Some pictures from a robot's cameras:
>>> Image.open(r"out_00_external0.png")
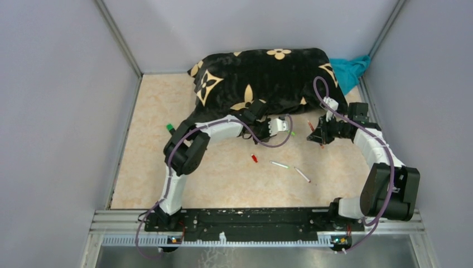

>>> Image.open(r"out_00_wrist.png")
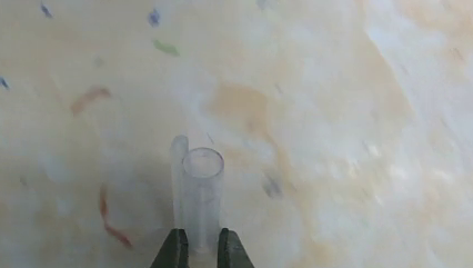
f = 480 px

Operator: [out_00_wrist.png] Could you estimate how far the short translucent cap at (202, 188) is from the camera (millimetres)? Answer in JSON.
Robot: {"estimate_mm": 158}
